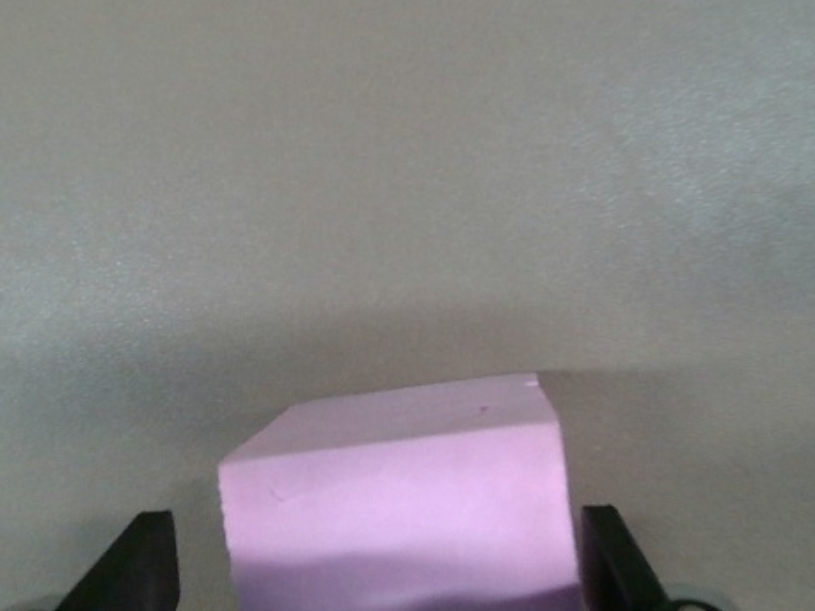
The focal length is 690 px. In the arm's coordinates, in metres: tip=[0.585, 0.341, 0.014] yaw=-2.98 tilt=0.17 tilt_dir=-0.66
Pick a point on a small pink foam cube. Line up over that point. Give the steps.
Small pink foam cube: at (400, 521)
Going straight down, the gripper lands at: (381, 517)
Error right in the picture: about 0.012 m
Error up in the picture: about 0.017 m
Picture right, in the arm's axes = (cos(yaw), sin(yaw)) = (cos(-2.98), sin(-2.98)) = (-0.987, -0.161)
Picture up, in the arm's axes = (-sin(yaw), cos(yaw)) = (0.161, -0.987)
Move = error right * picture right + error up * picture up = 0.012 * (-0.987, -0.161) + 0.017 * (0.161, -0.987) = (-0.009, -0.019) m
New position = tip + move = (0.585, 0.341) + (-0.009, -0.019) = (0.576, 0.322) m
Length of the move = sqrt((-0.009)^2 + (-0.019)^2) = 0.021 m
Lined up to begin with (within 0.02 m)? 0.021 >= 0.02, so no
